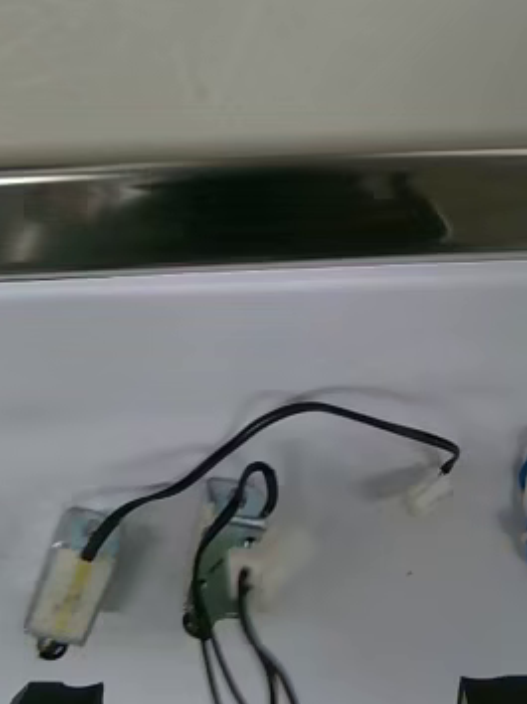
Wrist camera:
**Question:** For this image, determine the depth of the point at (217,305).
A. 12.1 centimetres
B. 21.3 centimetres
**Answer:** A

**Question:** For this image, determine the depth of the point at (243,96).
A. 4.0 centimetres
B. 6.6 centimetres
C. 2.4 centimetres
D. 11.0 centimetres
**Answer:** D

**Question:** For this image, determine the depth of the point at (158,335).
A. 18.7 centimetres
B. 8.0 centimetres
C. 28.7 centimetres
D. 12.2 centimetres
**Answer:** D

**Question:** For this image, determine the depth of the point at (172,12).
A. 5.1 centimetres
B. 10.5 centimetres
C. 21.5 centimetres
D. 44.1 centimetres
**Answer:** B

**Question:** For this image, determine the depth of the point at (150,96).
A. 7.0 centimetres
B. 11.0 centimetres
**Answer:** B

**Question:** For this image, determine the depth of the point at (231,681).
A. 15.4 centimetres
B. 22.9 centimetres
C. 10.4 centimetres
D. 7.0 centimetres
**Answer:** A

